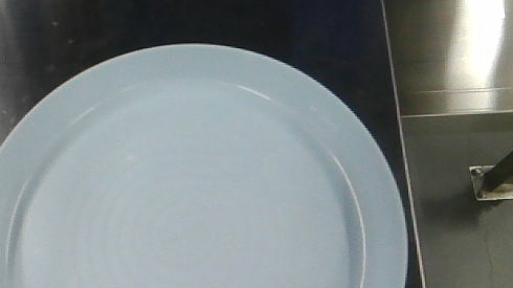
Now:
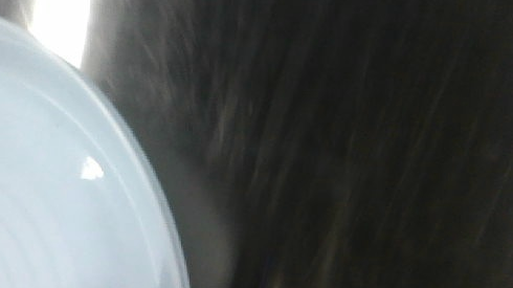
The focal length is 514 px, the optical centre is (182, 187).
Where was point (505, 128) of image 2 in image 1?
[46, 63]
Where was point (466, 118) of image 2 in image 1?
[28, 63]
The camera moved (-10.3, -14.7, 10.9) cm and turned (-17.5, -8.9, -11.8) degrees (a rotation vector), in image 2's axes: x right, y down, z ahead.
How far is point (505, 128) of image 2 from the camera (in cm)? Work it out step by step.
In image 1: (46, 63)
Lens distortion: small
With the camera's turn undone = (46, 63) rotated by (17.5, 8.9, 11.8) degrees = (164, -137)
Disparity in x = 164 - 505 = -341 px
Pixels from centre = 164 - 182 = -18 px
Depth = (focal length × move right - pixels from centre × move ahead) / disparity = (514 × (-10.3) - (-18) × 10.9) / (-341) = (-5294.2 - (-196.2)) / (-341) = -5098 / (-341) = 15.0 cm
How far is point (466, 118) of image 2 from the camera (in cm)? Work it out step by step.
In image 1: (28, 63)
Lens distortion: small
With the camera's turn undone = (28, 63) rotated by (17.5, 8.9, 11.8) degrees = (145, -140)
Disparity in x = 145 - 466 = -321 px
Pixels from centre = 145 - 182 = -37 px
Depth = (focal length × move right - pixels from centre × move ahead) / disparity = (514 × (-10.3) - (-37) × 10.9) / (-321) = (-5294.2 - (-403.3)) / (-321) = -4890.9 / (-321) = 15.2 cm
